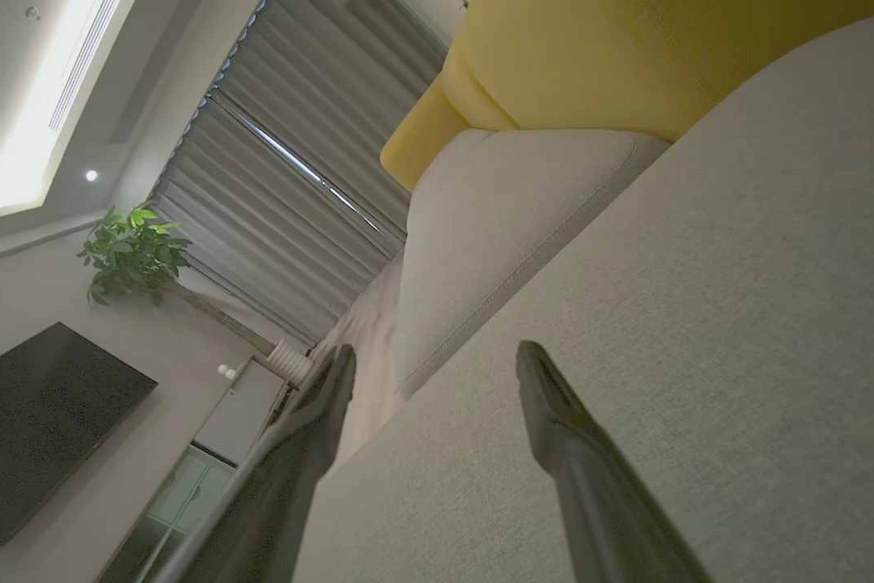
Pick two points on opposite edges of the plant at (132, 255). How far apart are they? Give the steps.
True span ≈ 78.5 cm
Endpoints: (96, 303), (160, 219)
Apparent span = sqrt((160 - 96)^2 + (303 - 219)^2) = 106 px
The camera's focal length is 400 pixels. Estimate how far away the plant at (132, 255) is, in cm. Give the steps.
Distance from the camera = focal length * true span / apparent span = 400 * 78.5 / 106 = 296.2 cm
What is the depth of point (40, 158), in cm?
261.7
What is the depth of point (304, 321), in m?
4.078
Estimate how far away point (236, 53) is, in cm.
309.7
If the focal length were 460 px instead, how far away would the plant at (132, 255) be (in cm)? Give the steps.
Distance from the camera = focal length * true span / apparent span = 460 * 78.5 / 106 = 340.7 cm
